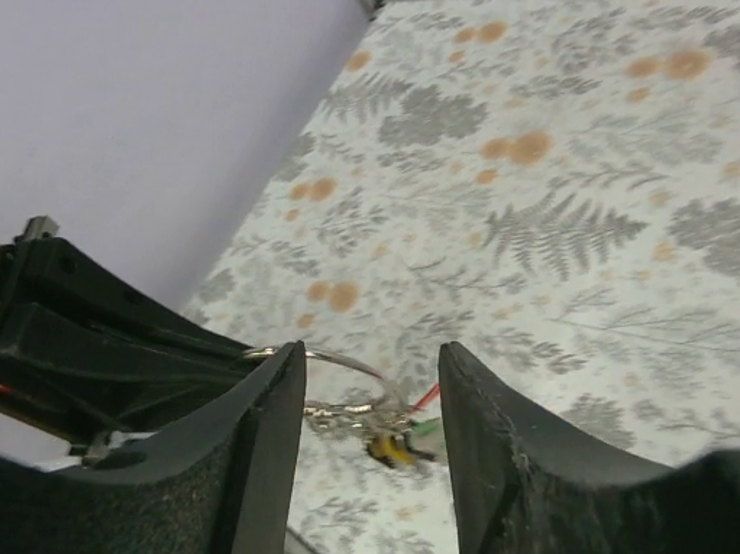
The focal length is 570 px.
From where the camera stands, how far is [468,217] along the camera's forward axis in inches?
24.30

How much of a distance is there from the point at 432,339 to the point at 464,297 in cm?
5.3

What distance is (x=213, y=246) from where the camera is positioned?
88.6 centimetres

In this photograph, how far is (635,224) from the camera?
0.516 metres

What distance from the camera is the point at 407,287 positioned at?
61.4 cm

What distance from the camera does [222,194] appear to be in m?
0.871

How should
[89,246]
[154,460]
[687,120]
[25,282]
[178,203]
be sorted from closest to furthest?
1. [154,460]
2. [25,282]
3. [687,120]
4. [89,246]
5. [178,203]

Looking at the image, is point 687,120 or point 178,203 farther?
point 178,203

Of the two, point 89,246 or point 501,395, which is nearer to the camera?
point 501,395

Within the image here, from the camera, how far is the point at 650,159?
53.9 cm

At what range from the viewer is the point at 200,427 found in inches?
3.55

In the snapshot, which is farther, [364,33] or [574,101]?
[364,33]

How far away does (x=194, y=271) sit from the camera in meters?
0.872

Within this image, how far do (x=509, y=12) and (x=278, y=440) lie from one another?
2.517ft

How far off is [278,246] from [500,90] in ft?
1.122

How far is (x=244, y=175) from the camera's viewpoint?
88.9 centimetres

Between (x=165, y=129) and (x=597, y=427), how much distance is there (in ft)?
2.143

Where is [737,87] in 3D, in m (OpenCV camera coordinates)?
(0.347, -0.179, 0.528)

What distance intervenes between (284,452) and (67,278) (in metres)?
0.158

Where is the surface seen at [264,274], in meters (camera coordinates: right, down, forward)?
(-0.138, -0.004, 0.741)

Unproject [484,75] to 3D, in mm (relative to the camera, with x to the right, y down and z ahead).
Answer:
(143, -252, 710)

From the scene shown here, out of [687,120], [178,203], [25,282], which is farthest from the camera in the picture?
[178,203]

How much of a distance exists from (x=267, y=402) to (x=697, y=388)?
16.80 inches
